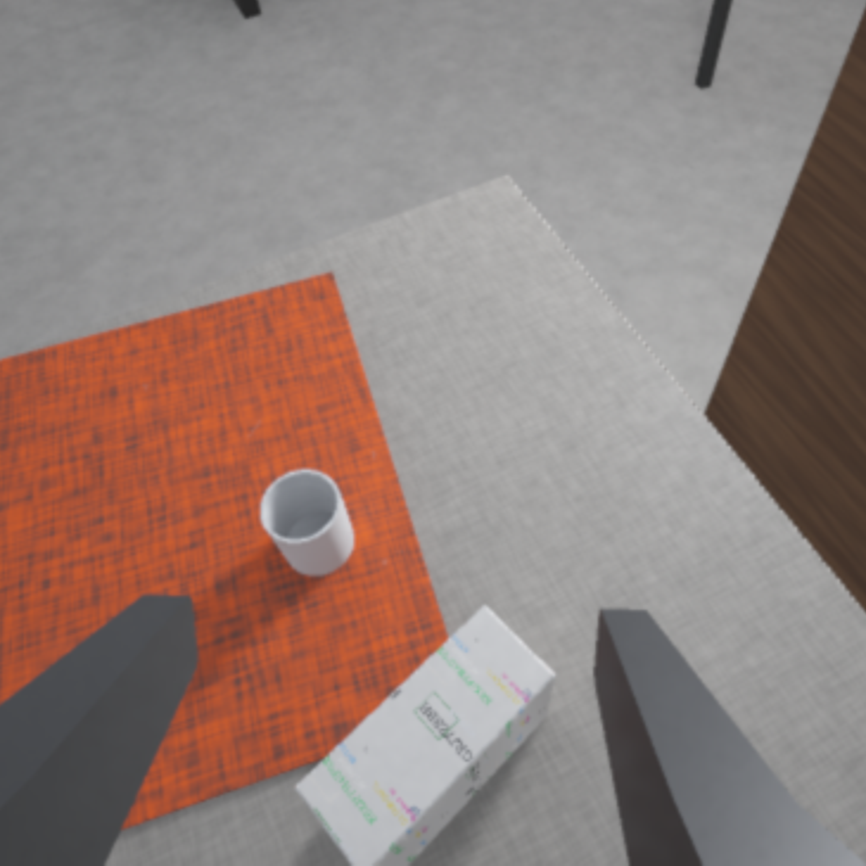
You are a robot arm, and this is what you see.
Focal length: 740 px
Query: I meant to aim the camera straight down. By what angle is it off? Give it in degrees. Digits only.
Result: 33
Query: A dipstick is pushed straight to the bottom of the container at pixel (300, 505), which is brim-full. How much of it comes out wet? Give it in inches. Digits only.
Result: 1.5
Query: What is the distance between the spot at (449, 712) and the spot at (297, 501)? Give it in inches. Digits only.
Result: 5.4
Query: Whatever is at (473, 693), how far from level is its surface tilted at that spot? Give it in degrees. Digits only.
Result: 0
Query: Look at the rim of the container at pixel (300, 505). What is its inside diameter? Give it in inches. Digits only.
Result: 1.3
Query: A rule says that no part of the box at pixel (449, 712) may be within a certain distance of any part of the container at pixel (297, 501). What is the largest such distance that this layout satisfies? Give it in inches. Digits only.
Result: 3.0
